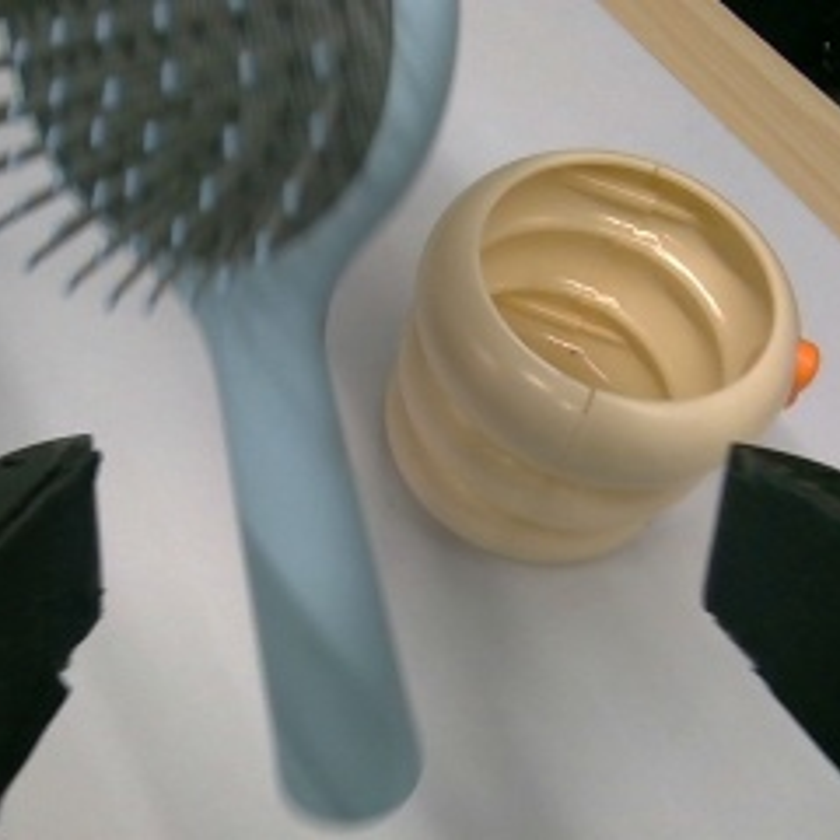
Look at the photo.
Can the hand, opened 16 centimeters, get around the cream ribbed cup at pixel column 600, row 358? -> yes
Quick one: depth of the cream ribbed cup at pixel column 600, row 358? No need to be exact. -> Looks like 25 centimeters.
